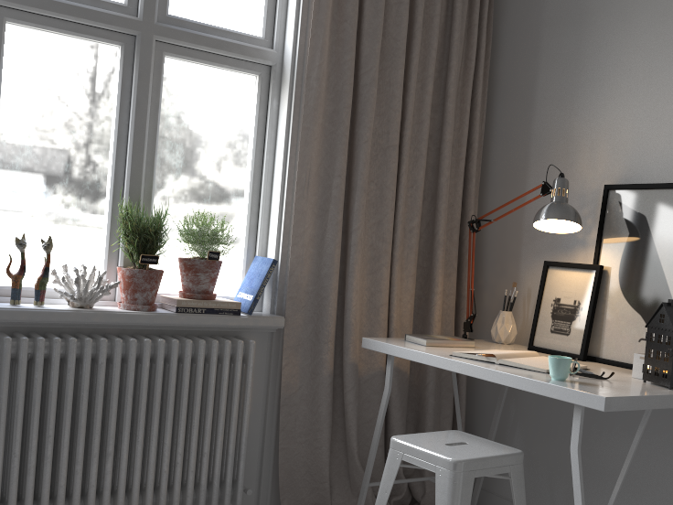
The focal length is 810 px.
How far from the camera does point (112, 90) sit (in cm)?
281

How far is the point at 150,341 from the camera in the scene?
105 inches

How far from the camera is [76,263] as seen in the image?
9.09 feet

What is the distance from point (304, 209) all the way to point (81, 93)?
852 mm

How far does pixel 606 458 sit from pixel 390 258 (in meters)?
1.07

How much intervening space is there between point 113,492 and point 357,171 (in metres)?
1.40

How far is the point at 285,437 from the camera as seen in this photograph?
301 centimetres

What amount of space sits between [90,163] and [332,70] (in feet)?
3.04

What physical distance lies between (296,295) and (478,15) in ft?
4.54

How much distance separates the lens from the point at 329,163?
3.01 m

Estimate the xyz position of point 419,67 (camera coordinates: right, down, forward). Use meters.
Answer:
(0.33, -0.73, 3.24)

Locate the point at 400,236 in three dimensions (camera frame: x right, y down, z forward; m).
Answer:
(0.25, -0.06, 3.15)

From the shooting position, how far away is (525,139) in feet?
10.6

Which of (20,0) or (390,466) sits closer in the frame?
(390,466)

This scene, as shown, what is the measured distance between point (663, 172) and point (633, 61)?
1.39 feet

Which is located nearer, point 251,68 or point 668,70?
point 668,70

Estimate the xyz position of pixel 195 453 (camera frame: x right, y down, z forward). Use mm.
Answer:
(-481, 684, 2757)

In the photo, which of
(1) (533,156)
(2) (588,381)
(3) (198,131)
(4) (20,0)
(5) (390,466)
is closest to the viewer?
(2) (588,381)

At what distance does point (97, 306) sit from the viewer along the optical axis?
8.97ft

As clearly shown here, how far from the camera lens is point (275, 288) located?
9.97ft

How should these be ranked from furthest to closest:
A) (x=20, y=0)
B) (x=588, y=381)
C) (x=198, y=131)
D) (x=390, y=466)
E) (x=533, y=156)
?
(x=533, y=156), (x=198, y=131), (x=20, y=0), (x=390, y=466), (x=588, y=381)

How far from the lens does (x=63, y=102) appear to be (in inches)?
107

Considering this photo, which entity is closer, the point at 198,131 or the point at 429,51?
the point at 198,131
